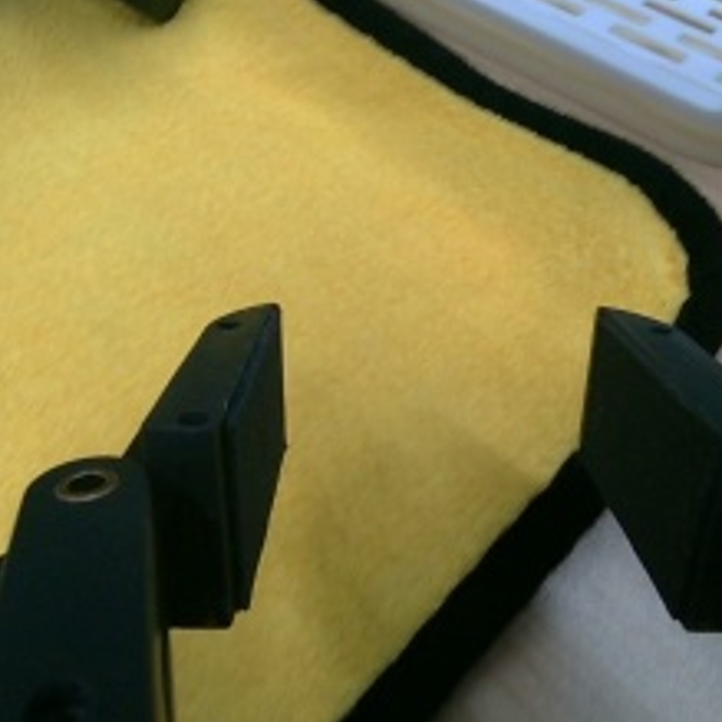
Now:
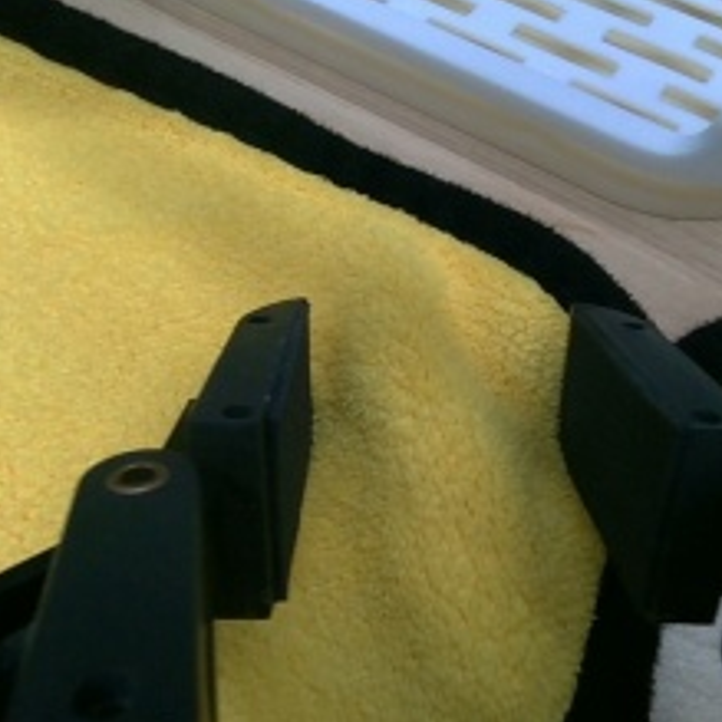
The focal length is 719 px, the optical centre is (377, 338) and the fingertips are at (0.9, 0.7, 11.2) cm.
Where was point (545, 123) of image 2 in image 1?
[628, 87]
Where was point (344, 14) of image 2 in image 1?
[489, 4]
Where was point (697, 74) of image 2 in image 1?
out of view
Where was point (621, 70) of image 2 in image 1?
[688, 60]
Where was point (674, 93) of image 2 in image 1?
out of view
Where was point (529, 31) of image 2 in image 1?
[622, 29]
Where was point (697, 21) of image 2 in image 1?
out of view
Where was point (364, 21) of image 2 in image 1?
[503, 10]
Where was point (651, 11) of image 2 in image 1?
[716, 25]
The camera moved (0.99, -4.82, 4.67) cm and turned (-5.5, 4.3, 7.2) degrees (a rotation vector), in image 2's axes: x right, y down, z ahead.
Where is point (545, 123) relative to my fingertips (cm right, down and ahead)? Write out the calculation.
In image 1: (628, 87)
Lens distortion: small
With the camera's turn undone = (628, 87) rotated by (5.5, -4.3, -7.2) degrees = (540, -14)
Disparity in y = -14 - 123 = -137 px
Pixels from centre = -14 - 338 = -352 px
Depth = (focal length * move down - pixels from centre * move ahead) / disparity = (719 * (-4.82) - (-352) * 4.67) / (-137) = (-3465.58 - (-1643.84)) / (-137) = -1821.74 / (-137) = 13.3 cm
Right of the camera = (x - centre x) * depth / focal length = (545 - 377) * 13.3 / 719 = 3.1 cm
Down from the camera = (y - centre y) * depth / focal length = (123 - 338) * 13.3 / 719 = -4.0 cm
From the fingertips = (right, down, depth) - fingertips = (3.1, -4.0, 13.3) - (0.9, 0.7, 11.2) = (2.2, -4.7, 2.1) cm
If I closed now, would that point be between the fingertips? no
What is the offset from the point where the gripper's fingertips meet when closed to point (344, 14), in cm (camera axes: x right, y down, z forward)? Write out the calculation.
In image 1: (489, 4)
Lens distortion: small
With the camera's turn undone = (489, 4) rotated by (5.5, -4.3, -7.2) degrees = (390, -90)
Disparity in y = -90 - 14 = -104 px
Pixels from centre = -90 - 338 = -428 px
Depth = (focal length * move down - pixels from centre * move ahead) / disparity = (719 * (-4.82) - (-428) * 4.67) / (-104) = (-3465.58 - (-1998.76)) / (-104) = -1466.82 / (-104) = 14.1 cm
Right of the camera = (x - centre x) * depth / focal length = (344 - 377) * 14.1 / 719 = -0.6 cm
Down from the camera = (y - centre y) * depth / focal length = (14 - 338) * 14.1 / 719 = -6.4 cm
From the fingertips = (right, down, depth) - fingertips = (-0.6, -6.4, 14.1) - (0.9, 0.7, 11.2) = (-1.5, -7.1, 2.9) cm
If I closed now, would that point be between the fingertips? no
